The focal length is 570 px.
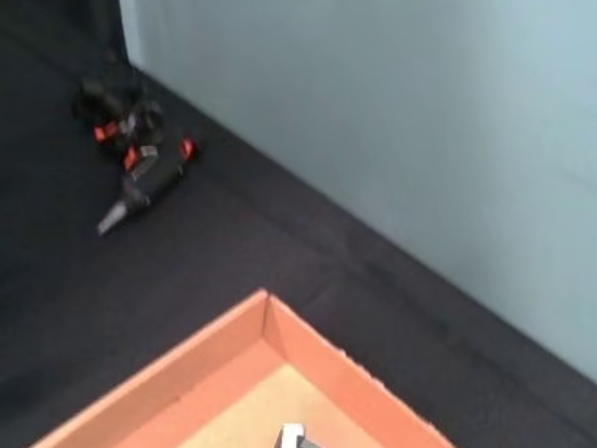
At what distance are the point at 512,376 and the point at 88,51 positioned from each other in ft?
1.542

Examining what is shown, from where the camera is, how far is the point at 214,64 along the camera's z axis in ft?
3.020

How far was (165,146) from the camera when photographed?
16.63 inches

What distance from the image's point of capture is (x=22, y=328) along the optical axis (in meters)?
0.320

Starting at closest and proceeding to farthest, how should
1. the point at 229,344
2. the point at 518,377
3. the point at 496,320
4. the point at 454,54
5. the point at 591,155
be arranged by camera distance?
1. the point at 229,344
2. the point at 518,377
3. the point at 496,320
4. the point at 591,155
5. the point at 454,54

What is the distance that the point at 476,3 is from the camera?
1.950 ft

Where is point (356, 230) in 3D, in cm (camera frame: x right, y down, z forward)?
(4.1, 0.5, 42.3)

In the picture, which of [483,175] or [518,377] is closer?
[518,377]

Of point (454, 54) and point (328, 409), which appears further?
point (454, 54)

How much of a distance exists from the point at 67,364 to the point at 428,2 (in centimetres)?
51.7

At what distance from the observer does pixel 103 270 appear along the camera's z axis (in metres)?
0.362

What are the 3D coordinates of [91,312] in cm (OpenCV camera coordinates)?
(-12.7, 5.5, 33.6)

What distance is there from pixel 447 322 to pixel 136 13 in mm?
845

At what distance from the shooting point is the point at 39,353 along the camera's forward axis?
1.017 ft

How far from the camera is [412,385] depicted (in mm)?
337

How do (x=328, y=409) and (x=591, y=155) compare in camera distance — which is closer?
(x=328, y=409)

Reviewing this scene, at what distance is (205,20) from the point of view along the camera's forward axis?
0.889m

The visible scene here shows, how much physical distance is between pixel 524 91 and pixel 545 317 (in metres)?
0.268

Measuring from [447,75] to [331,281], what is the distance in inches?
13.99

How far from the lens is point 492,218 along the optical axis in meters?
0.685

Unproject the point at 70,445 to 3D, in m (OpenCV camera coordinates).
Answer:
(-0.105, 0.102, 0.245)

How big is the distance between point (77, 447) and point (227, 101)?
29.64 inches

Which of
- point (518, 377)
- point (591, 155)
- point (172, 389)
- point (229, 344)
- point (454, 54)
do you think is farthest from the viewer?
point (454, 54)
